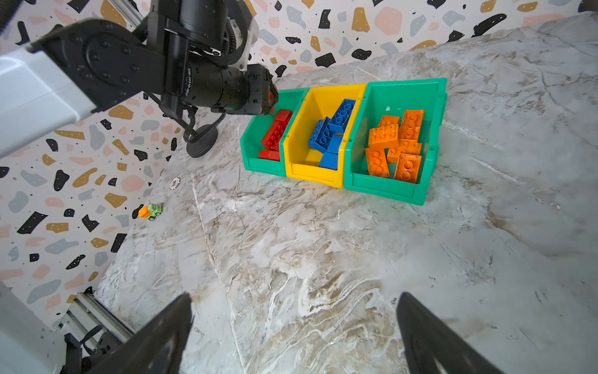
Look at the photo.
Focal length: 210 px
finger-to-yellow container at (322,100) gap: 16.5 in
